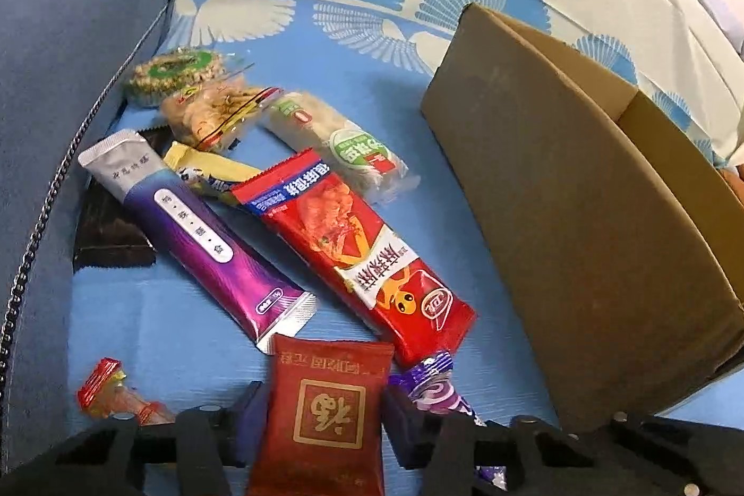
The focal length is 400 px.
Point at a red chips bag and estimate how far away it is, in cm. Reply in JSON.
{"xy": [330, 226], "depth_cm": 19.9}
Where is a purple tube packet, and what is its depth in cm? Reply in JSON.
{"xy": [177, 221], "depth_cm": 18.2}
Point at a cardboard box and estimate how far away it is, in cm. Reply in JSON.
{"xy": [628, 257], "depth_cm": 14.9}
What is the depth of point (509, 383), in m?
0.203
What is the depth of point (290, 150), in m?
0.271
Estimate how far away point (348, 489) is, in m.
0.135
